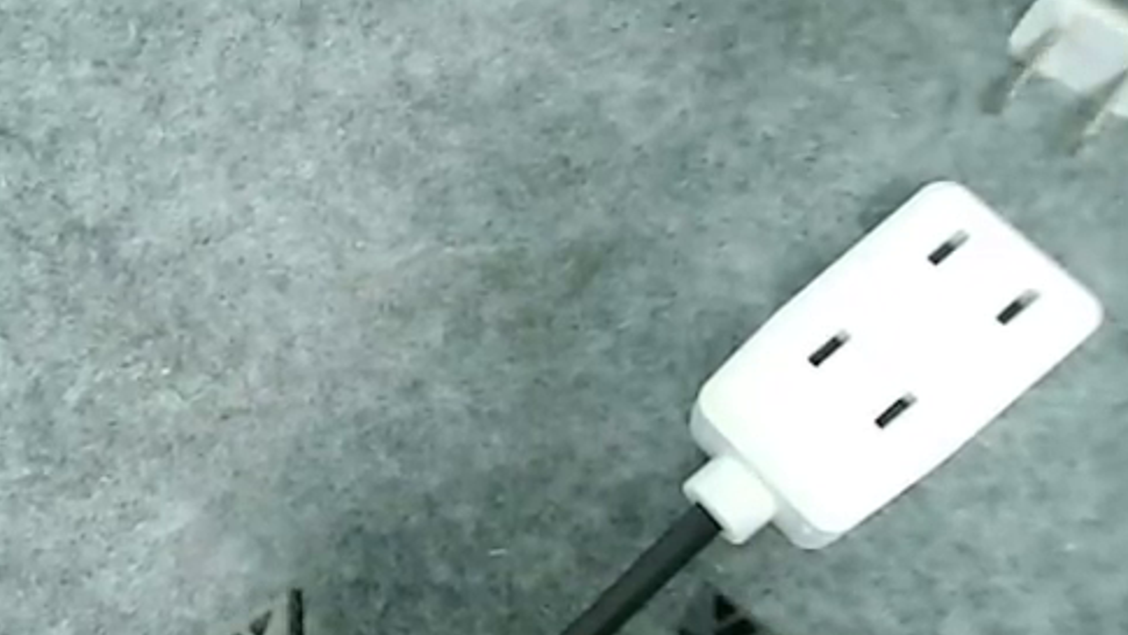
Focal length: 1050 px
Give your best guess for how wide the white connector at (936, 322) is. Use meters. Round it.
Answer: Looks like 0.03 m.
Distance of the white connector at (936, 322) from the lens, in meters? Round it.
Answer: 0.14 m or so.
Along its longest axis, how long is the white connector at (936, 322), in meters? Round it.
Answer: 0.06 m, roughly.
